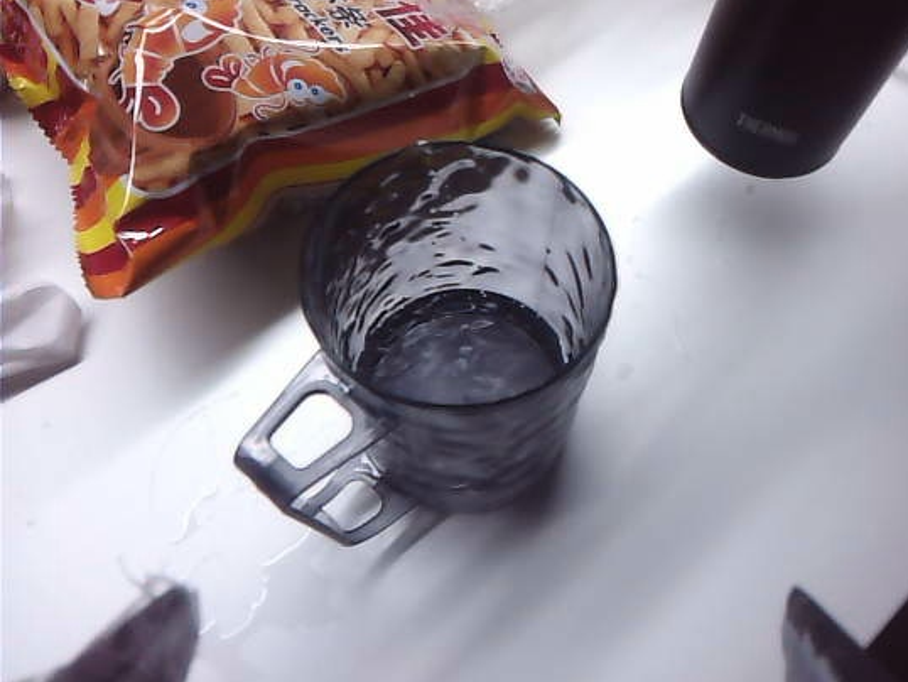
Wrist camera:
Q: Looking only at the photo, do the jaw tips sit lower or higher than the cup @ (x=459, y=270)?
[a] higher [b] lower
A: b
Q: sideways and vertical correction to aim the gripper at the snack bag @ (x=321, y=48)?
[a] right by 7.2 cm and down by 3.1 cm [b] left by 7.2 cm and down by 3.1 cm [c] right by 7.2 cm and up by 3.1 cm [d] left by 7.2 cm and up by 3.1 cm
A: d
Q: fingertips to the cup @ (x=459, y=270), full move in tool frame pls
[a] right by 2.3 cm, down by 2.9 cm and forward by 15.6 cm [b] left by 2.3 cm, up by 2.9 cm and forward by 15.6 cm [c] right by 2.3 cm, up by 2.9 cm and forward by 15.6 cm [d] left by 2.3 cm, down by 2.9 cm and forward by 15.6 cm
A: d
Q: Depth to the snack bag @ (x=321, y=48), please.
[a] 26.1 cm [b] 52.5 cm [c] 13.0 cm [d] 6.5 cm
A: a
